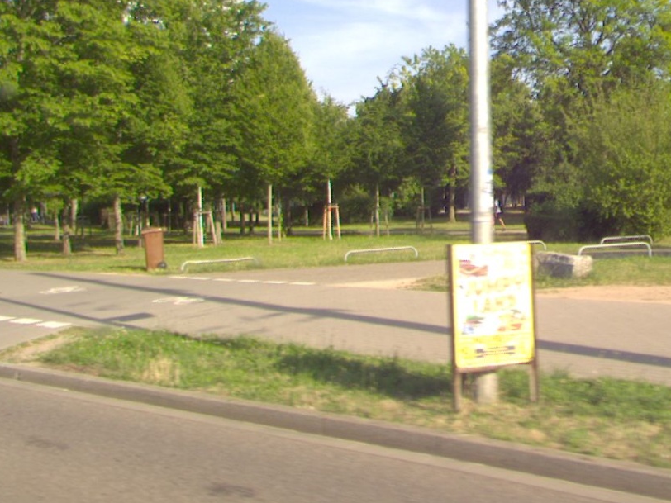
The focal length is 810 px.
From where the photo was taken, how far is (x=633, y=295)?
1125 cm

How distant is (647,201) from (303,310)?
1585 centimetres

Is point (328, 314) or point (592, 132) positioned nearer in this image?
point (328, 314)

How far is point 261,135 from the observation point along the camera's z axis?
29738 millimetres

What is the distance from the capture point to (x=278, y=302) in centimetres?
1256

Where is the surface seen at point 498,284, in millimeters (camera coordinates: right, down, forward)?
(1190, 235, 5843)

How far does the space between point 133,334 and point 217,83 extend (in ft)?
75.9

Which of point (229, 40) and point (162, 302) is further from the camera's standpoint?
point (229, 40)

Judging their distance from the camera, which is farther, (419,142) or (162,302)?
(419,142)

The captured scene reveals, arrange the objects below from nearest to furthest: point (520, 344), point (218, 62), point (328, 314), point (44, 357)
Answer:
point (520, 344) → point (44, 357) → point (328, 314) → point (218, 62)

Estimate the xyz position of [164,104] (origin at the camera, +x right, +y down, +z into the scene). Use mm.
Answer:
(-4811, -4155, 25018)

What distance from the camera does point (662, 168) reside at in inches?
918

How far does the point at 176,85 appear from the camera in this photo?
25.6 metres

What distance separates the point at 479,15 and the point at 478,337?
228 cm

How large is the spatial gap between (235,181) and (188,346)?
2295 cm

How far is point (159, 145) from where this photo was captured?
25.8 meters

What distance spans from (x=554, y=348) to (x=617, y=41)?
22.5 meters

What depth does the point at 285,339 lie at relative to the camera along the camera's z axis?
338 inches

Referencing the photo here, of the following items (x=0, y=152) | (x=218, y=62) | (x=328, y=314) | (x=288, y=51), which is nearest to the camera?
(x=328, y=314)

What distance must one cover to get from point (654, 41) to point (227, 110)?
16060 mm

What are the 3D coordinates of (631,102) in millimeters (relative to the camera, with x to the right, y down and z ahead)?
(9568, -4637, 24990)

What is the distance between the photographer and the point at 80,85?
85.7ft

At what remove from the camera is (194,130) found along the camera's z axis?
1145 inches
